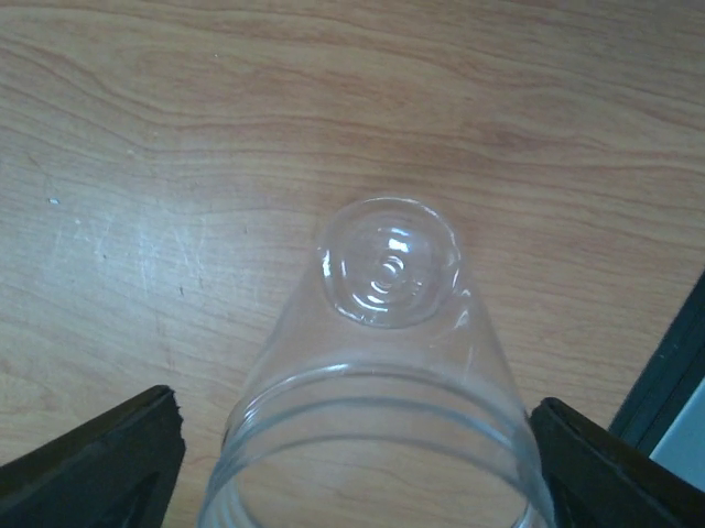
Question: Taking depth into account, what's the distance between point <303, 146> and the black frame post at pixel <672, 375>?
a) 20cm
b) 12cm
Answer: a) 20cm

Question: Of the black frame post at pixel <672, 375> and point <303, 146>, which lies nearer to the camera?
a) the black frame post at pixel <672, 375>
b) point <303, 146>
Answer: b) point <303, 146>

Question: camera to point <381, 64> distance pls
a) 5cm
b) 15cm
c) 9cm
Answer: b) 15cm

Question: So how far is point <381, 64> from point <516, 138>?
a) 5cm
b) 4cm
Answer: a) 5cm

Question: Where along the depth axis is point <618, 194>, counting from the camera?
a) 32cm
b) 16cm
Answer: b) 16cm

Question: Tell me how far it is between point <618, 194> and point <486, 169>.
a) 8cm
b) 5cm
Answer: b) 5cm

Question: How far off is point <516, 138> from whoever took this picture?
a) 45cm
b) 15cm
c) 31cm
d) 22cm
Answer: b) 15cm

